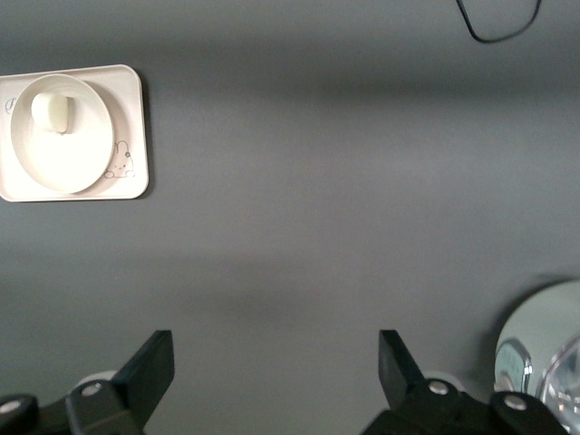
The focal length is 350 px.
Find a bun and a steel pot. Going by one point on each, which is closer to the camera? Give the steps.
Bun: pixel (51, 111), depth ~ 57.1 cm
Steel pot: pixel (564, 385), depth ~ 48.3 cm
Comparison: 48.3 < 57.1
Answer: steel pot
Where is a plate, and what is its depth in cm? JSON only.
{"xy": [54, 159], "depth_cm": 61.8}
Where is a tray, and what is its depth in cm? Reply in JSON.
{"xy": [134, 136], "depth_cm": 59.1}
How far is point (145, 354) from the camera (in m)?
0.13
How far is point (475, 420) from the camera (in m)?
0.10
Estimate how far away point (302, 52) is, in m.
0.53
